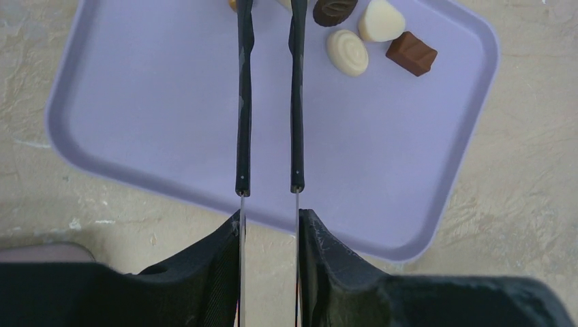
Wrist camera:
[request] Scanning the gripper right-to-left across the camera view, does it line up with the brown square seen at x=411, y=54 before or after crossing where it is now?
[reply] before
[request] If this image were spun half a turn, would the gripper appear left of the brown square seen at x=411, y=54?
[reply] no
